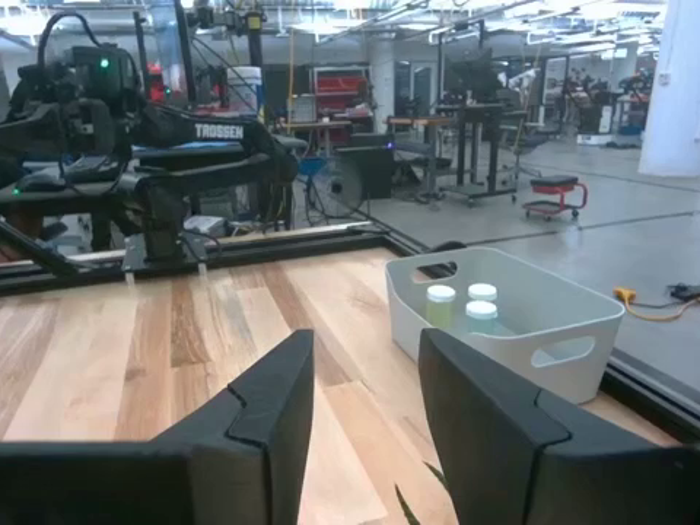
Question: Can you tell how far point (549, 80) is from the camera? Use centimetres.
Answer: 466.3 centimetres.

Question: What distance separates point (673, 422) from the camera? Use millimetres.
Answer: 366 millimetres.

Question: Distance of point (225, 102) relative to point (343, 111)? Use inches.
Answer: 102.6 inches.

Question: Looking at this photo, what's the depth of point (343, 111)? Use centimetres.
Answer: 389.3 centimetres.

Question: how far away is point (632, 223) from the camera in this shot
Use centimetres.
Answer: 385.9 centimetres.

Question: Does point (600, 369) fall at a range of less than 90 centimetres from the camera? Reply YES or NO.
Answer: YES.

